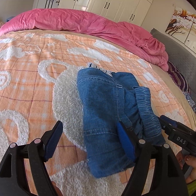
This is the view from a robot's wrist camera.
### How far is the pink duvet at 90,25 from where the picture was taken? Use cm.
54.3 centimetres

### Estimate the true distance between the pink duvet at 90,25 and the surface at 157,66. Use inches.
31.5 inches

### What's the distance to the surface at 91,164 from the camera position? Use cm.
8.8 centimetres

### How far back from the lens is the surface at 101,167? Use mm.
82 millimetres

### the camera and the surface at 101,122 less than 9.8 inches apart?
yes

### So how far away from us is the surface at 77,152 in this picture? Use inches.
4.5 inches

